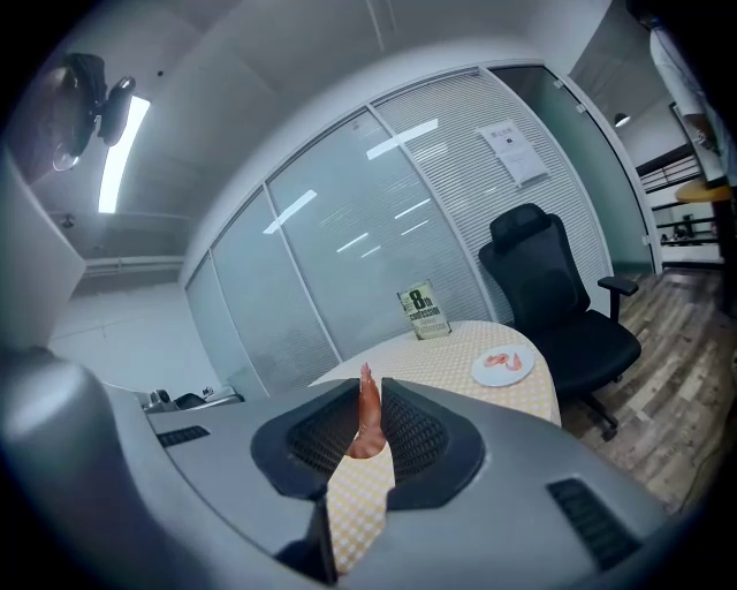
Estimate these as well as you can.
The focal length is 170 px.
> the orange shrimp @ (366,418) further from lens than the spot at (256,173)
No
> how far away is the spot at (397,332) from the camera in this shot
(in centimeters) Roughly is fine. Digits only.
111
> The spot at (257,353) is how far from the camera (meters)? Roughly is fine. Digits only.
1.51
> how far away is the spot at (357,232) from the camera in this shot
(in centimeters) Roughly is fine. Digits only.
110
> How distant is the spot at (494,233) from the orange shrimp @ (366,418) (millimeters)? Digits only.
1016
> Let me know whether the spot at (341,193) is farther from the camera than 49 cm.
Yes
